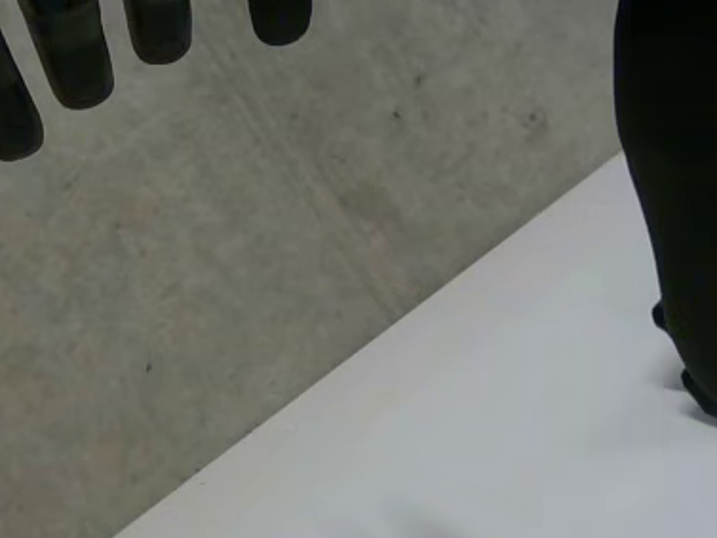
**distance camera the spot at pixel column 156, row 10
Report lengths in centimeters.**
Roughly 14.1 centimeters

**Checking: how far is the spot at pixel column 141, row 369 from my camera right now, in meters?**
Roughly 0.620 meters

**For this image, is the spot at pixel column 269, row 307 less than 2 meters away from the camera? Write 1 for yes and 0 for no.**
1

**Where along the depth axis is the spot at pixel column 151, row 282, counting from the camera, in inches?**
Roughly 24.5 inches

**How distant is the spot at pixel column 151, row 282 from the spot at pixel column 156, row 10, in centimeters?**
Roughly 50.4 centimeters

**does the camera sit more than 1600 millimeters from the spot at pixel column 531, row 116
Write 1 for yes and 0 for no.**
0

